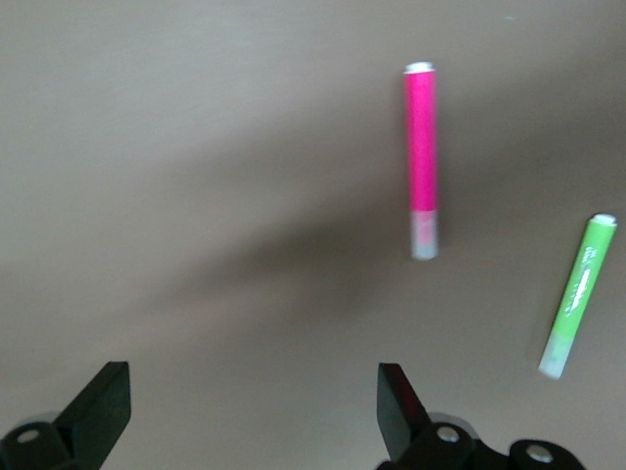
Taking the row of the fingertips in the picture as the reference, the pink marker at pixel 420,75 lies above it.
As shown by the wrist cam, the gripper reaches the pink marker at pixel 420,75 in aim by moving up.
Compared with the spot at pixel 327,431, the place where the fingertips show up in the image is higher.
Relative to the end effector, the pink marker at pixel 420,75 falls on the right.
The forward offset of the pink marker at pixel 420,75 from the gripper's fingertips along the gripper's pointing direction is 4.2 in.
